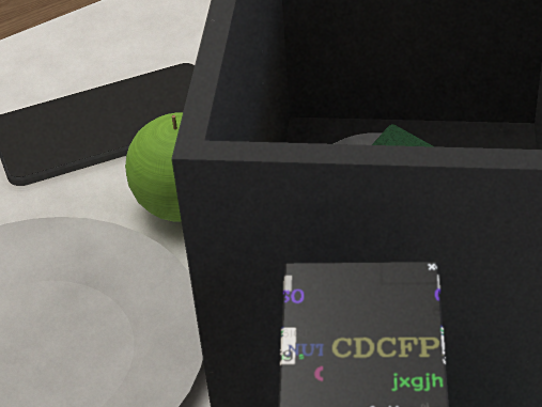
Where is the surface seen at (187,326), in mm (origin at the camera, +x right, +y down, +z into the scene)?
(-50, 74, 736)

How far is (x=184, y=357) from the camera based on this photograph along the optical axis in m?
0.719

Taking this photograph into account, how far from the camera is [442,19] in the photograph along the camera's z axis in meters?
0.815

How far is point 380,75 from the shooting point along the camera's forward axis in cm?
85.3

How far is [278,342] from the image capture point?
61.5 cm

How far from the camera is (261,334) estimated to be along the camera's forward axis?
2.010 feet

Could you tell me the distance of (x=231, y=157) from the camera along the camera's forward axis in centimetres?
53.4

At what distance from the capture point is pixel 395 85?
33.79 inches

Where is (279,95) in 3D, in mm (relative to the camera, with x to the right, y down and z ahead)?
(6, -72, 821)

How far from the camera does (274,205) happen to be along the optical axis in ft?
1.800

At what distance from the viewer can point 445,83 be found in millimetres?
852
